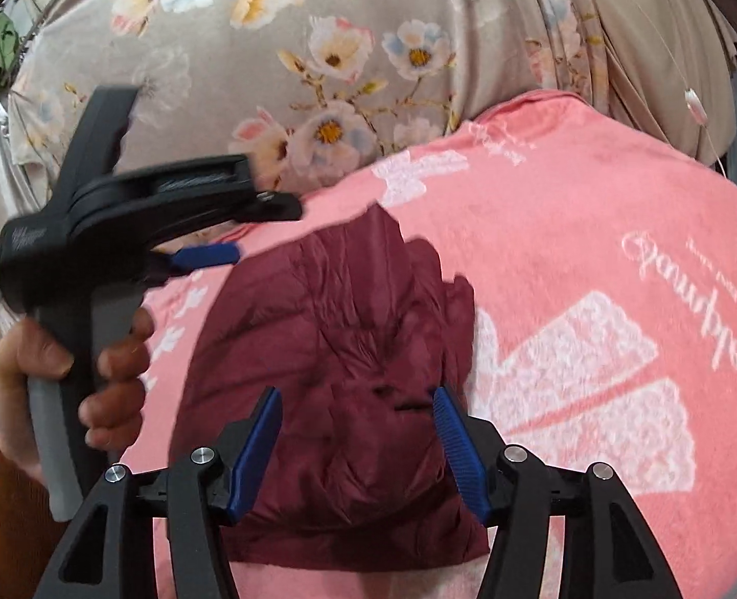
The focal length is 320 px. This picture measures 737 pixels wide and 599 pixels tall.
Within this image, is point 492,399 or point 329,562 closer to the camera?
point 329,562

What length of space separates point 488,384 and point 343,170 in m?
0.72

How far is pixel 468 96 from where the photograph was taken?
0.65 m

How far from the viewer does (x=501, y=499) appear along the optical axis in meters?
0.06

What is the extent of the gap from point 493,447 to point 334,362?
14.1cm

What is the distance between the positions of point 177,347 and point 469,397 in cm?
58.7

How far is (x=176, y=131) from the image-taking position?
0.59m

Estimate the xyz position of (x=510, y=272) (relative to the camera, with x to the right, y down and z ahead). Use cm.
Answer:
(14.7, -2.9, 30.4)

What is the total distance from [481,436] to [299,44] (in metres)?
0.79

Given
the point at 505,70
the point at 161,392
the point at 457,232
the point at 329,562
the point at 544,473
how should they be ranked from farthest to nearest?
the point at 505,70 > the point at 161,392 > the point at 457,232 > the point at 329,562 > the point at 544,473

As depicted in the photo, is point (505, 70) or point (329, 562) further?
point (505, 70)

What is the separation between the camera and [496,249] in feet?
1.12

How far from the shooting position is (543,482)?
59mm

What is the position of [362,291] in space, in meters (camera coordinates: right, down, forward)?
(-0.004, -0.005, 0.219)

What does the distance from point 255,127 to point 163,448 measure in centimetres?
69.0

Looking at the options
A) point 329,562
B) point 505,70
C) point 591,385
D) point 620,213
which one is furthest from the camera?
point 505,70

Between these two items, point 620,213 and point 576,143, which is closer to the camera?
point 620,213

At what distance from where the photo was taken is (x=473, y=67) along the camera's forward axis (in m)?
0.59

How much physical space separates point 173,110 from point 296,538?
0.85m

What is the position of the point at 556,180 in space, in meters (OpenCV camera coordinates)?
(0.290, -0.186, 0.400)

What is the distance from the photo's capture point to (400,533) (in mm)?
149

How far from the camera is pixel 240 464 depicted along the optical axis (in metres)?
0.07

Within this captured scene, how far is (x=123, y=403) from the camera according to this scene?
0.12 meters
